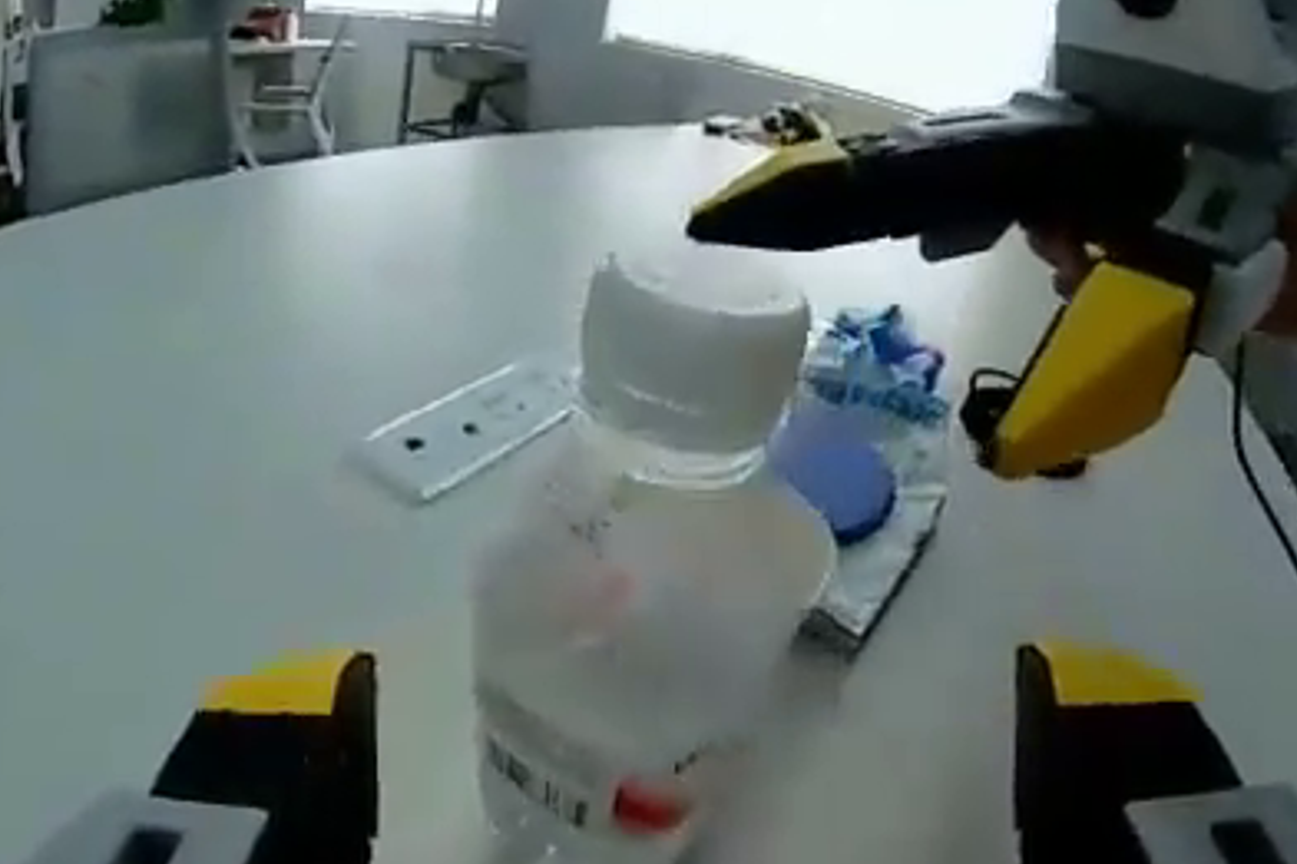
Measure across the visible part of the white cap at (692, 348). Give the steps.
True size ≈ 3.1 cm
Opposite edges: (582, 343), (803, 354)
Size in pixels = sqrt((803 - 582)^2 + (354 - 343)^2) = 221 px
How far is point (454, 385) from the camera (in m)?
0.385
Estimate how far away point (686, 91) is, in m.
2.654
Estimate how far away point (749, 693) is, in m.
0.110
